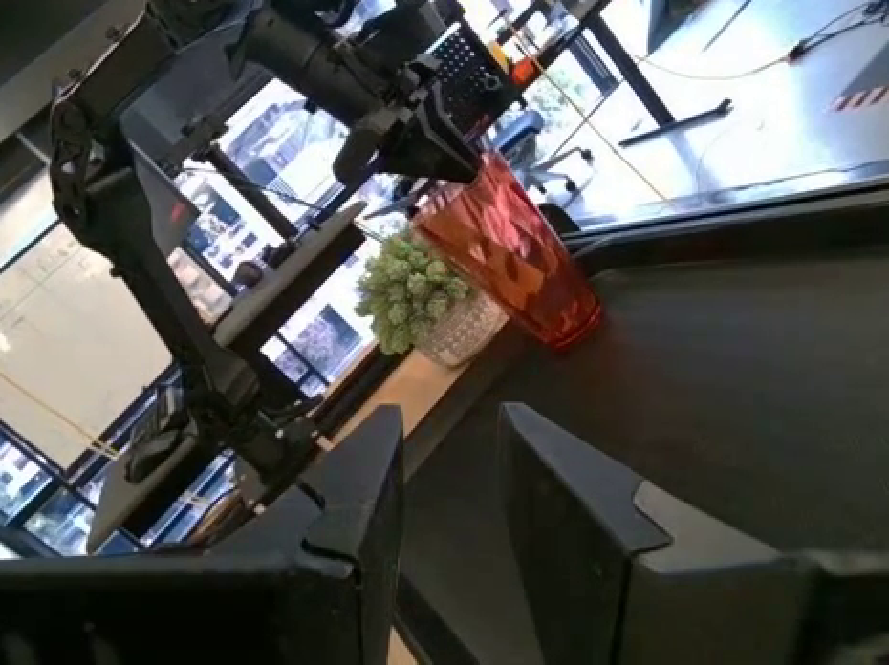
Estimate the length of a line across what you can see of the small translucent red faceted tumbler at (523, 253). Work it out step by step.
Actual size ≈ 7.5 cm
Edge pixels: (478, 287), (553, 231)
Apparent size = sqrt((553 - 478)^2 + (287 - 231)^2) = 94 px
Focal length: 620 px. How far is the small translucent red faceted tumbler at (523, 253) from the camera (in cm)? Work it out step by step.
Depth = focal length * actual size / apparent size = 620 * 7.5 / 94 = 49.5 cm
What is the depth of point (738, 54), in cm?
330.8
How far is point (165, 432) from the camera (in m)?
1.17
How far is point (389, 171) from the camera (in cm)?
49.7
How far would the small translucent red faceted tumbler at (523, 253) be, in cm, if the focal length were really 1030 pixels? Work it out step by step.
Depth = focal length * actual size / apparent size = 1030 * 7.5 / 94 = 82.2 cm
